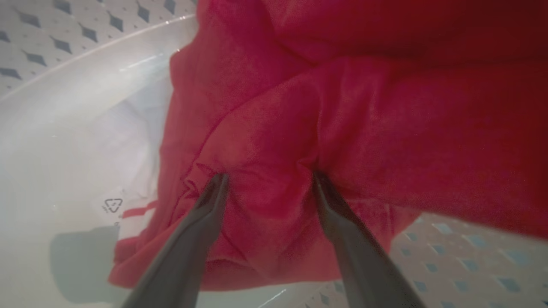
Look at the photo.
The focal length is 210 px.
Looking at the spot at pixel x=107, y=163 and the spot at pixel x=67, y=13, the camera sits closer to the spot at pixel x=67, y=13.
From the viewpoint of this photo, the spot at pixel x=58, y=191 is 128 mm away.
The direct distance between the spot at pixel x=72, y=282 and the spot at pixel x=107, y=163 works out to 89 mm.
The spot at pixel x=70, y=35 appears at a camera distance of 102 mm.
